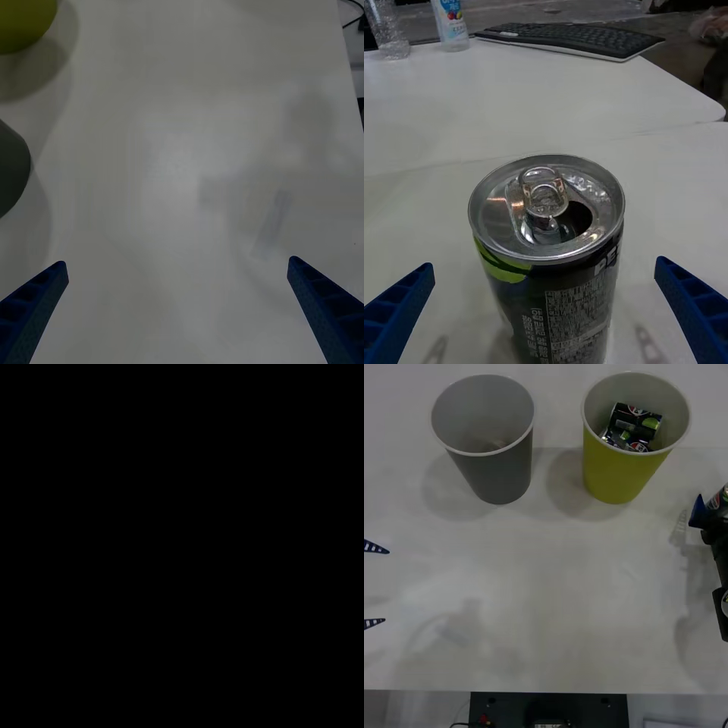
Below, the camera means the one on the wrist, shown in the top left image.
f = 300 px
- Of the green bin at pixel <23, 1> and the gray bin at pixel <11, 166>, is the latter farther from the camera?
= no
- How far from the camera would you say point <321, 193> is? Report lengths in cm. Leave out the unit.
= 33.2
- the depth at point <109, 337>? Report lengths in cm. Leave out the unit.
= 32.6
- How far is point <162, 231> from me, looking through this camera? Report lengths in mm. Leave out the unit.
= 354
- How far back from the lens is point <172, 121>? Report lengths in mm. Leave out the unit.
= 399
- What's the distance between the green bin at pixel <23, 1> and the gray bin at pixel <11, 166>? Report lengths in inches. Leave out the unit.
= 10.1
